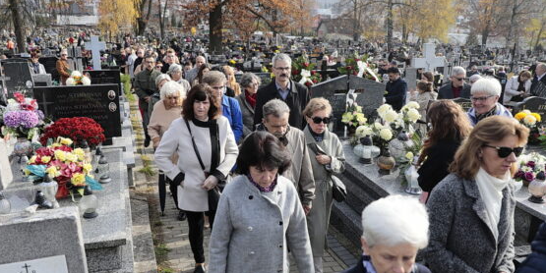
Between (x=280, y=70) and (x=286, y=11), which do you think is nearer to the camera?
(x=280, y=70)

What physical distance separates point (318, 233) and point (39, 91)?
4.99m

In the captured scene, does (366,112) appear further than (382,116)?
Yes

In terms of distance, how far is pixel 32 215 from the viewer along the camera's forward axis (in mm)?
2386

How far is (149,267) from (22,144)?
271 centimetres

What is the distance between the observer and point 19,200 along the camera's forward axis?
14.7 ft

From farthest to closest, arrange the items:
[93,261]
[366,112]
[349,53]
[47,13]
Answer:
1. [349,53]
2. [47,13]
3. [366,112]
4. [93,261]

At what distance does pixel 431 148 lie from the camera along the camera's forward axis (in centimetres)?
337

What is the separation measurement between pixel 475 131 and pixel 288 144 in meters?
1.61

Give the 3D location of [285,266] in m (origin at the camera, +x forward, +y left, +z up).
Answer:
(2.90, -0.08, -0.83)

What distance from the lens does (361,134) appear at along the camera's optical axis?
631 centimetres

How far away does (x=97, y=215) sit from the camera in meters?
4.42

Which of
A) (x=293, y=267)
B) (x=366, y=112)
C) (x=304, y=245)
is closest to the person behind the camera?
(x=304, y=245)

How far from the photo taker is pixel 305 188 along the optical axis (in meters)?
3.99

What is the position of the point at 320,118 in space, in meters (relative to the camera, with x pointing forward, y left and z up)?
(4.22, -0.43, 0.16)

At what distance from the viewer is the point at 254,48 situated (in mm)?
31499

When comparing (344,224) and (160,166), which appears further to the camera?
(344,224)

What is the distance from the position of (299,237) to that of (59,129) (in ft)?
12.6

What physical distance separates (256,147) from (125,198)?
318 cm

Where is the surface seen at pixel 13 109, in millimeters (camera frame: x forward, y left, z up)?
(6373, 3612, 376)

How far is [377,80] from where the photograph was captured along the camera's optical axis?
9.51m

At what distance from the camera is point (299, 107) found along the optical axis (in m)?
5.71

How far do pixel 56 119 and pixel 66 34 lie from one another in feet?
184
